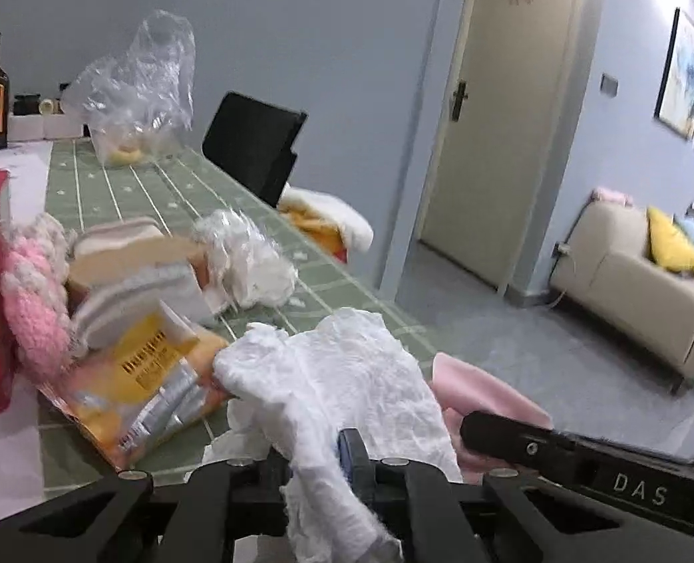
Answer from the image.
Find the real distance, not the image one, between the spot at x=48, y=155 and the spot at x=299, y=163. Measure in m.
0.78
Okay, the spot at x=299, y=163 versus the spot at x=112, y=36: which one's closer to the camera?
spot at x=112, y=36
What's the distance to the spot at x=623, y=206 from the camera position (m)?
2.51
